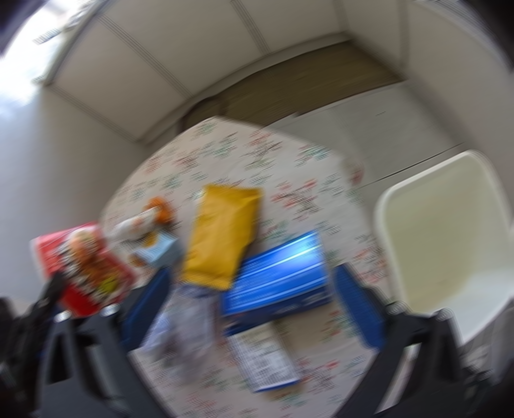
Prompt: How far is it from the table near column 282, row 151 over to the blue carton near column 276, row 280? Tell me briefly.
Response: Straight line: 18.5cm.

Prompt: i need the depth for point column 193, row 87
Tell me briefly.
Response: Estimated at 73.1cm.

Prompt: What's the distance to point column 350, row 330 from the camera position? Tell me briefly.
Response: Approximately 16.4cm.

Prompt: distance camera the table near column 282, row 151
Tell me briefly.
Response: Roughly 27.8cm.

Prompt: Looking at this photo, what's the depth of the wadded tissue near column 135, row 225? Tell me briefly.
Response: Approximately 26.5cm.

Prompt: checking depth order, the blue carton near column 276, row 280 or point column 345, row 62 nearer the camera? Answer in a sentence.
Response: It's the blue carton near column 276, row 280.

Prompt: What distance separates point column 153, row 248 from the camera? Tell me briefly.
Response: About 26.9cm.

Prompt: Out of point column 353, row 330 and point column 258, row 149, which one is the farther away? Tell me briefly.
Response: point column 258, row 149

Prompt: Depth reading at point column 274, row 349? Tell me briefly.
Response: Estimated at 17.6cm.

